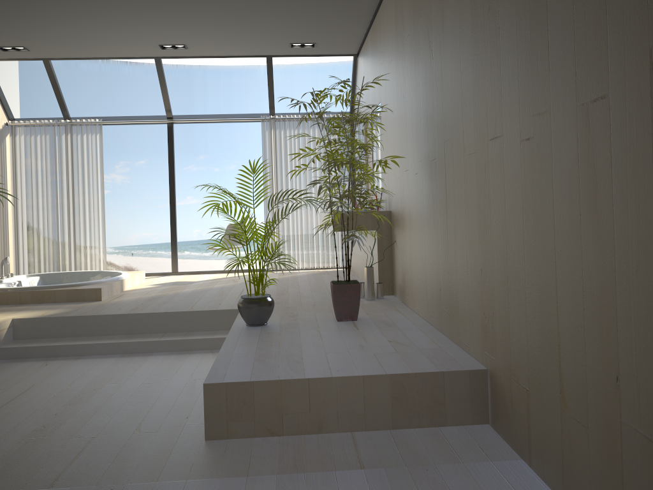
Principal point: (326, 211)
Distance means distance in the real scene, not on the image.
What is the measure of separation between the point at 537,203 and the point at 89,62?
16.9m

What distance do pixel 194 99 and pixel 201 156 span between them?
5.92ft

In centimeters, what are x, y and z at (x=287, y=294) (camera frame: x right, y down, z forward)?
(-38, 80, 544)

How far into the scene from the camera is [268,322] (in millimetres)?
4053

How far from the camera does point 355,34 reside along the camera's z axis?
20.7 feet

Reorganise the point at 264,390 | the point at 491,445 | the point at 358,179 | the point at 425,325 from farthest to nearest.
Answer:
the point at 358,179, the point at 425,325, the point at 264,390, the point at 491,445

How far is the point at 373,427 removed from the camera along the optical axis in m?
2.67

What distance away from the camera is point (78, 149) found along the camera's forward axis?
739 centimetres

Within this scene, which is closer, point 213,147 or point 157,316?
point 157,316

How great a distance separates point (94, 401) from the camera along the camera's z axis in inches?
127

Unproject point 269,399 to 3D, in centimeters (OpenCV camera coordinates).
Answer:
(-27, 88, 264)

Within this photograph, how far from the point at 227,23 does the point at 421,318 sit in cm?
367

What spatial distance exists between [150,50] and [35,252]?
121 inches

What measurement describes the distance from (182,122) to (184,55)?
100 centimetres

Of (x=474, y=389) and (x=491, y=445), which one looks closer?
(x=491, y=445)

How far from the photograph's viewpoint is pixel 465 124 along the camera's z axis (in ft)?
9.67

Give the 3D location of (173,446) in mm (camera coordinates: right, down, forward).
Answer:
(-695, 1069, 2559)

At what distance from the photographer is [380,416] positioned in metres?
2.67

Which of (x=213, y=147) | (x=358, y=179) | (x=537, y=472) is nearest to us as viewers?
(x=537, y=472)

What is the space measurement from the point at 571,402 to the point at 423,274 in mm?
2070

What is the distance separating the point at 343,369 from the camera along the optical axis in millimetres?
2787

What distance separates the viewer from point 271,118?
7560mm

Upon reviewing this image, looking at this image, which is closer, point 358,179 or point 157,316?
point 358,179
